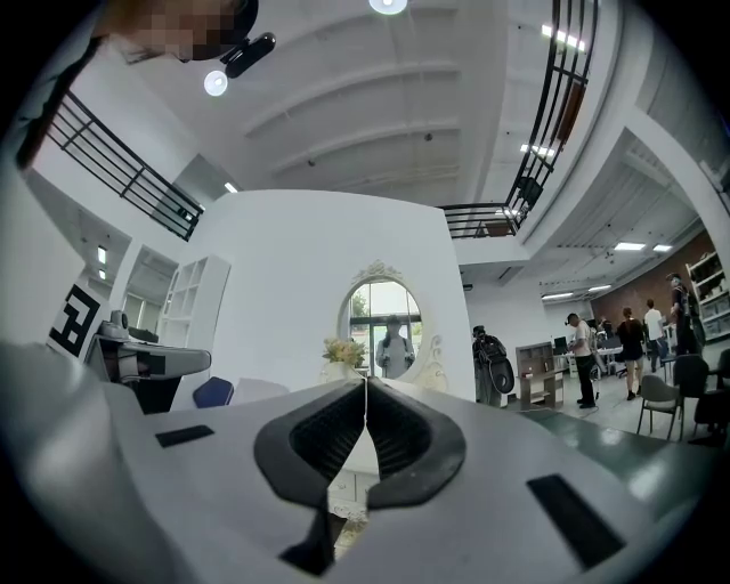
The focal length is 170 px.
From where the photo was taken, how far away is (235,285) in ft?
4.388

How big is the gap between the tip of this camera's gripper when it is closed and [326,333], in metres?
0.879

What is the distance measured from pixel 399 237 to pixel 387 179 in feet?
15.717

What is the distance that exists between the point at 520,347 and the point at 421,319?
3579mm

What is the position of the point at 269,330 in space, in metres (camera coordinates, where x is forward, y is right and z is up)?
(1.069, -0.642, -0.241)

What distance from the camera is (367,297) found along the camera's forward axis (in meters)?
0.966

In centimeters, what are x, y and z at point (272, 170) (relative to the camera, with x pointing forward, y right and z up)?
(413.3, -276.8, 371.3)

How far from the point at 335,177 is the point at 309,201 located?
4158 millimetres

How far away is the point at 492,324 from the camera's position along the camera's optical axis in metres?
3.089

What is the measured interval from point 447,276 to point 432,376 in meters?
0.526

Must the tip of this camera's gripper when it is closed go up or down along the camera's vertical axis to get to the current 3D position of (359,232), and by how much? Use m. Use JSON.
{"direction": "up", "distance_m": 0.475}

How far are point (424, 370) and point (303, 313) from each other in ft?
2.469

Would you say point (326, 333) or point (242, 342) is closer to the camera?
point (326, 333)

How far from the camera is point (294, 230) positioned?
131.5 centimetres

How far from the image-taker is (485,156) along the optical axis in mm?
2775

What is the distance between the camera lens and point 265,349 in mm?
1033

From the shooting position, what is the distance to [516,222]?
2411 mm

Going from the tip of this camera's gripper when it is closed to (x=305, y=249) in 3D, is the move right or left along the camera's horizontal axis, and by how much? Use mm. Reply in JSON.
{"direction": "left", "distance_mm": 430}

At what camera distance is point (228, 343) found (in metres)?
1.146

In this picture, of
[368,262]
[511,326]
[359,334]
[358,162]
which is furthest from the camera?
[358,162]

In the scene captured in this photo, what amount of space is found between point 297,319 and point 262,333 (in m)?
0.309

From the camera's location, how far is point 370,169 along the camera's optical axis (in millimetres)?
4337

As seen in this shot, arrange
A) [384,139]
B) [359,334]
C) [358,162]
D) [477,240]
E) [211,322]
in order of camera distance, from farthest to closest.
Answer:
[358,162], [384,139], [477,240], [211,322], [359,334]

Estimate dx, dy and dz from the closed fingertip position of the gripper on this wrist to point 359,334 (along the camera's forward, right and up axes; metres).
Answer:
(0.800, -0.019, -0.162)

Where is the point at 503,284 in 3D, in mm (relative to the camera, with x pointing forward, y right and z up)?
(3217, 3076, 223)

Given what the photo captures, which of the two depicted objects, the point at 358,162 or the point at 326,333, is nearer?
the point at 326,333

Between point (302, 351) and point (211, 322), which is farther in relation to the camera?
point (211, 322)
